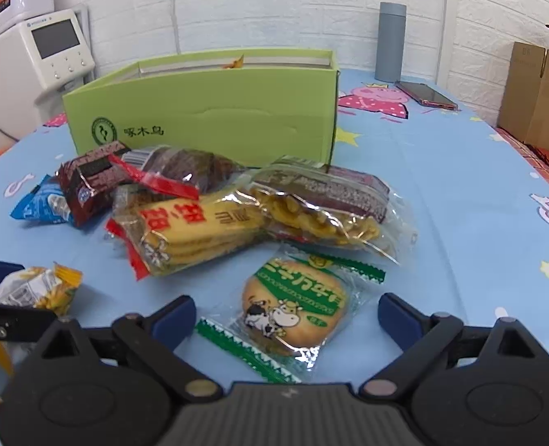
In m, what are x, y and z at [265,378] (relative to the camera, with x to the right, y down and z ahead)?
(-0.005, 0.070, 0.125)

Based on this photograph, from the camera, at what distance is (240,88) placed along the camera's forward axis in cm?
22.5

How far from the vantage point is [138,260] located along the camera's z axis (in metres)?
0.144

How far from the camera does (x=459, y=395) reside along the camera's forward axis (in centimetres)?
4.6

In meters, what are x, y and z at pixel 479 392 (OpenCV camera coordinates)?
(0.041, 0.035, 0.045)

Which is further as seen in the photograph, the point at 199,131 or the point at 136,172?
the point at 199,131

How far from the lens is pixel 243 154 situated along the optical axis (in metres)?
0.263

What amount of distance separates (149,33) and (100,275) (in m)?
0.760

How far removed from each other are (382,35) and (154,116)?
0.530 m

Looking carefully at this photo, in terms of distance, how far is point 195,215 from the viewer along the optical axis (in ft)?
0.548

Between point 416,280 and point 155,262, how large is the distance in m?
0.147

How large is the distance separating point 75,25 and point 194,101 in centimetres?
78.2

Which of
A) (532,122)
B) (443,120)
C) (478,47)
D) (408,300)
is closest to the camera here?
(408,300)

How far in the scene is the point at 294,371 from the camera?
0.123 m

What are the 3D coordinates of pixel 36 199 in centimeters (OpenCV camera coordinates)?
(-21.6, -2.1, 21.3)

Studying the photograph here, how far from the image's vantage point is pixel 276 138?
0.248 metres

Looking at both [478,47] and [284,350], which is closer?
[284,350]

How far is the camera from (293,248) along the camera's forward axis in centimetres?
17.1

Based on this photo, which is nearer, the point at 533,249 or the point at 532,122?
the point at 533,249

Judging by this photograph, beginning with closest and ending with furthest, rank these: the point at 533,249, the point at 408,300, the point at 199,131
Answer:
the point at 408,300, the point at 533,249, the point at 199,131

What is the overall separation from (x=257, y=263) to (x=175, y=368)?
0.120 metres

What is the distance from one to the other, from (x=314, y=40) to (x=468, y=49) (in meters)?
0.397

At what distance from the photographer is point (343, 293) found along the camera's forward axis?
0.143 metres
